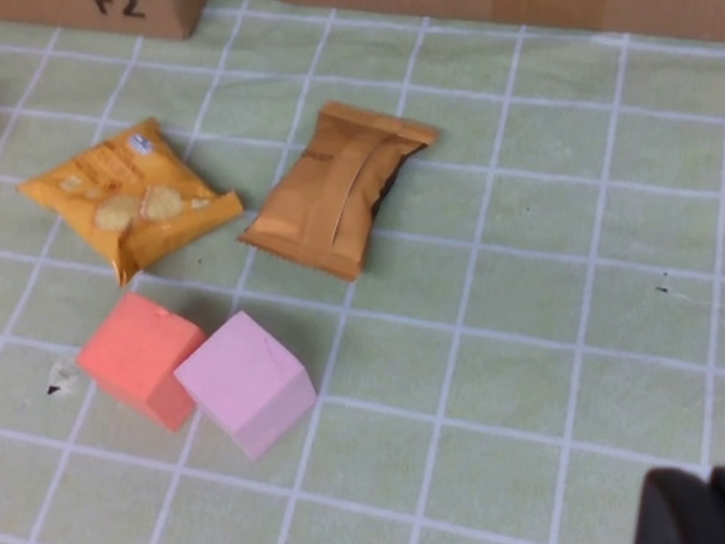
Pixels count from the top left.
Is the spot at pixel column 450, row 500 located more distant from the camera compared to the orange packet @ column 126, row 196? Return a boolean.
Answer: false
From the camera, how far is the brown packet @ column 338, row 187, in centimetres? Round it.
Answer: 38cm
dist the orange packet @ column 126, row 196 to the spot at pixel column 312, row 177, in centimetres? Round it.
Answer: 8cm
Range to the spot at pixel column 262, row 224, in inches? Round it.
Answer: 15in
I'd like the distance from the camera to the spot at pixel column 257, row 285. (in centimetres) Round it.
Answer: 39cm
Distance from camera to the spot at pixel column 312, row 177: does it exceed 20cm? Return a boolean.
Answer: true
